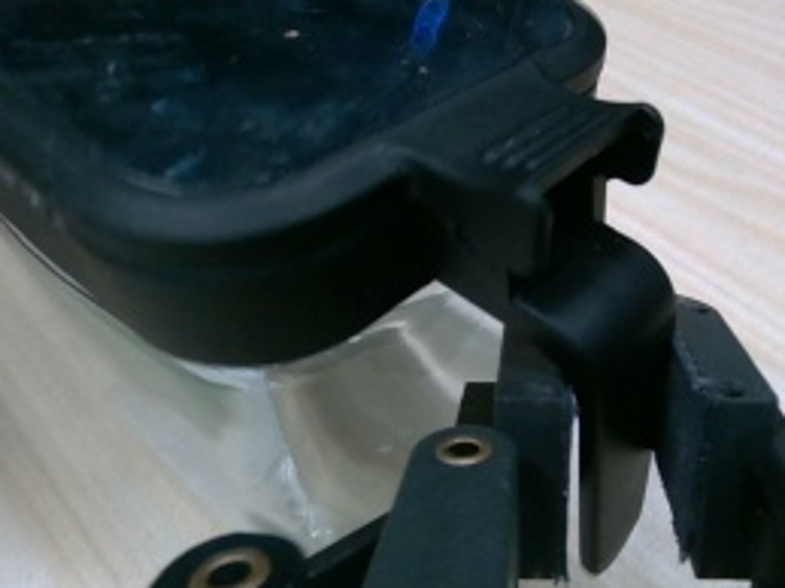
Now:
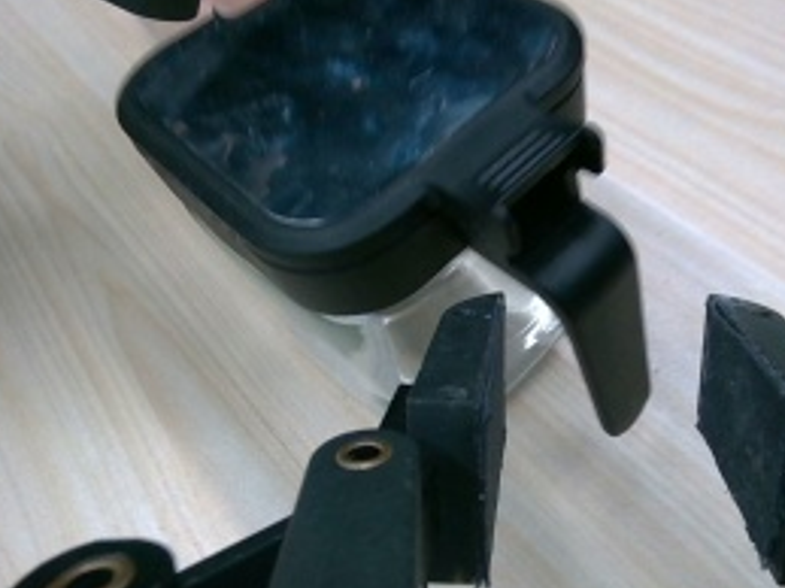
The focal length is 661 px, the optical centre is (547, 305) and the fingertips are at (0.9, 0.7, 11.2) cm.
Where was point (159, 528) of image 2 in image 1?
out of view
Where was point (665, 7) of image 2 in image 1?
[619, 61]
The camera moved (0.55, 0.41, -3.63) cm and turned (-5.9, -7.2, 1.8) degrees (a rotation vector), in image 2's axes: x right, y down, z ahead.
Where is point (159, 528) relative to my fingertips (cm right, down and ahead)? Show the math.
Match in image 1: out of view, so can't triangulate
Estimated depth: about 16.7 cm
Right of the camera = (x - centre x) * depth / focal length = (159 - 547) * 16.7 / 661 = -9.8 cm
Down from the camera = (y - centre y) * depth / focal length = (528 - 305) * 16.7 / 661 = 5.6 cm
Offset = (right, down, depth) - fingertips = (-9.8, 5.6, 16.7) - (0.9, 0.7, 11.2) = (-10.7, 4.9, 5.5) cm
Between the fingers? no
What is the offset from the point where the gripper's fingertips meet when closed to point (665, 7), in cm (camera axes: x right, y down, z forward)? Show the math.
Match in image 1: (619, 61)
Lens distortion: small
Without the rotation = (619, 61) rotated by (5.9, 7.2, -1.8) degrees = (701, -30)
Disparity in y = -30 - 7 = -37 px
Pixels from centre = -30 - 305 = -335 px
Depth = (focal length * move down - pixels from centre * move ahead) / disparity = (661 * 0.41 - (-335) * (-3.63)) / (-37) = (271.01 - 1216.05) / (-37) = -945.04 / (-37) = 25.5 cm
Right of the camera = (x - centre x) * depth / focal length = (665 - 547) * 25.5 / 661 = 4.6 cm
Down from the camera = (y - centre y) * depth / focal length = (7 - 305) * 25.5 / 661 = -11.5 cm
Offset = (right, down, depth) - fingertips = (4.6, -11.5, 25.5) - (0.9, 0.7, 11.2) = (3.7, -12.2, 14.3) cm
Between the fingers? no
